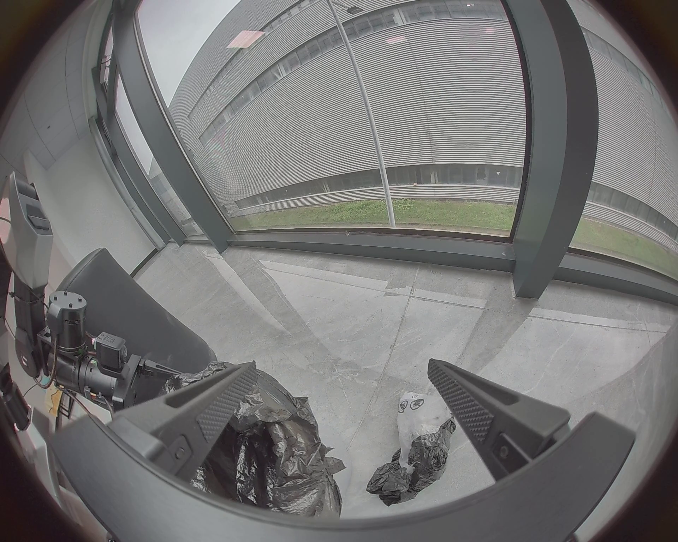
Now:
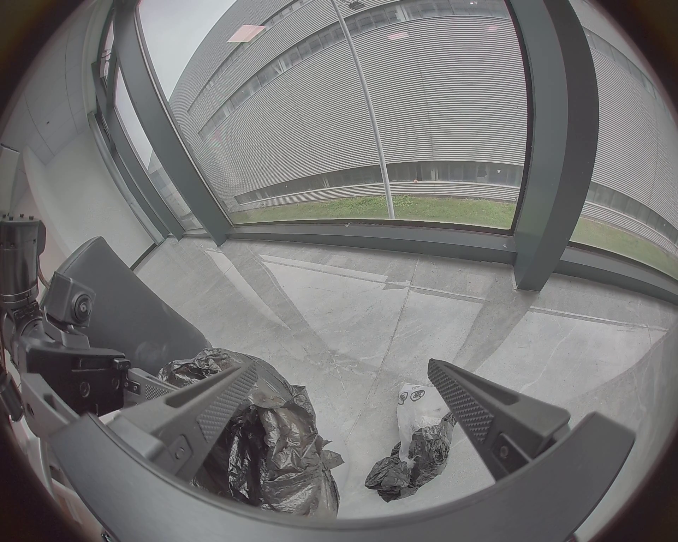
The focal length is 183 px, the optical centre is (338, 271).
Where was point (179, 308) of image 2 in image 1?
[181, 316]
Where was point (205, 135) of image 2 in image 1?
[205, 140]
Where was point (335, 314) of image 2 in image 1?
[336, 323]
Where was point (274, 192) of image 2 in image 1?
[275, 196]
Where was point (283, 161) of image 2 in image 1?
[283, 170]
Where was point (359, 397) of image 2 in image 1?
[360, 405]
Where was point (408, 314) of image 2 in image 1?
[408, 324]
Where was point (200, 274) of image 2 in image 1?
[202, 281]
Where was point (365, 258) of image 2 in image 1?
[365, 267]
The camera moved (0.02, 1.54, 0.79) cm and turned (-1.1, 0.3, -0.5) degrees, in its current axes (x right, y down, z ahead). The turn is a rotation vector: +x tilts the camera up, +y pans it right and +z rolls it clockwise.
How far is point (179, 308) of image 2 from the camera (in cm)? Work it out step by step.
Match in image 1: (181, 316)
Lens distortion: too large to triangulate
Estimated depth ~ 66.8 cm
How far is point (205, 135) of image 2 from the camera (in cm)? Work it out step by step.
Match in image 1: (205, 140)
Lens distortion: too large to triangulate
Estimated depth ~ 57.4 cm
